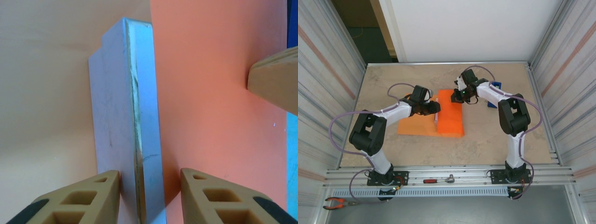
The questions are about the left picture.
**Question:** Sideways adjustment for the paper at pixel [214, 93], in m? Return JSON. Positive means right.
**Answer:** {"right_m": 0.038}

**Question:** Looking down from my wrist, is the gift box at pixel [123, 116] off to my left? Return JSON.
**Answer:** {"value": true}

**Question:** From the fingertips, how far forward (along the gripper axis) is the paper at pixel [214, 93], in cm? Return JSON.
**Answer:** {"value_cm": 3.1}

